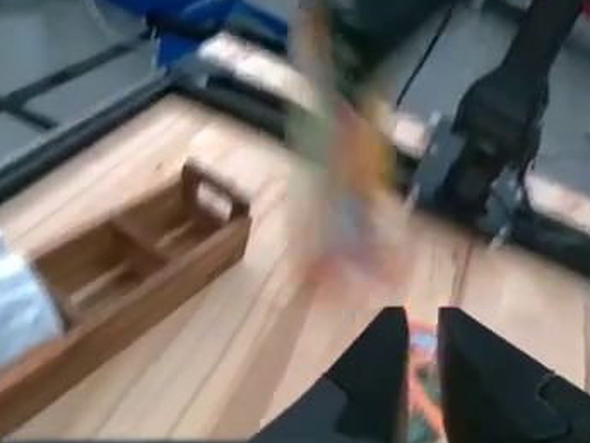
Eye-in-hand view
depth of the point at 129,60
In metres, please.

It's 2.457 metres away.

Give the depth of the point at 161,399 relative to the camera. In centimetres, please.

Depth: 39.2 centimetres.

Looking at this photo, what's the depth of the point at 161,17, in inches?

Its depth is about 92.5 inches.

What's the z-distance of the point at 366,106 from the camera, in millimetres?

It's 157 millimetres away.

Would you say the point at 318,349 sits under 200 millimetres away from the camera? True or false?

false

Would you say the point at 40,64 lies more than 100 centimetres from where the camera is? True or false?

true

